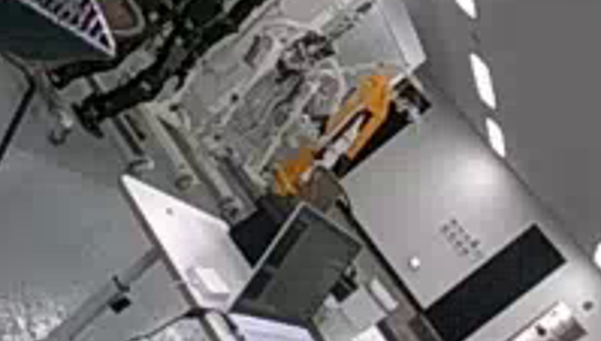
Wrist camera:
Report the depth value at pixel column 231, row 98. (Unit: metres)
5.55 m
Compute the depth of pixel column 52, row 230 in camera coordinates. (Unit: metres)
2.49 m
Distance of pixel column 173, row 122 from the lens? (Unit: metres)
4.82 m
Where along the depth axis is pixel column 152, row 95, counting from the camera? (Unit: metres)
3.52 m
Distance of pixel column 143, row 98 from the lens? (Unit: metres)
3.49 m
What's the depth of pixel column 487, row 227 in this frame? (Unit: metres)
8.54 m
